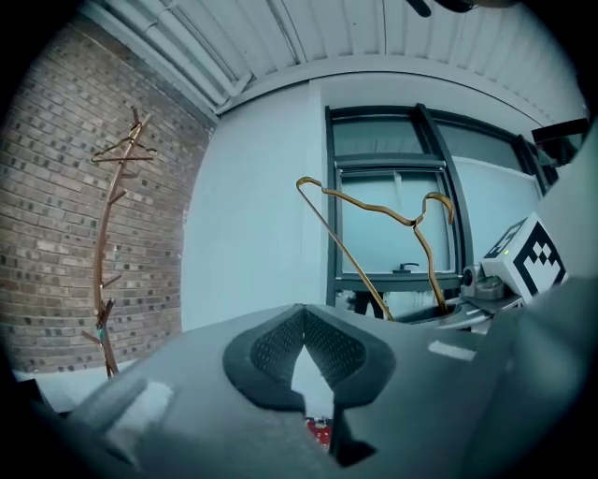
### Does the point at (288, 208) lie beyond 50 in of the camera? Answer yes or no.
No

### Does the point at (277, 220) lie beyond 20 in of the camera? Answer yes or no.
Yes

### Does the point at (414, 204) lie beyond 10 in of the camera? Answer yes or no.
Yes

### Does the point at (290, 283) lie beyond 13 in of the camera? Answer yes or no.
Yes

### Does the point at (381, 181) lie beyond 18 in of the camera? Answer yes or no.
Yes

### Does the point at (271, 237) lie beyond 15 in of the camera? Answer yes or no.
Yes

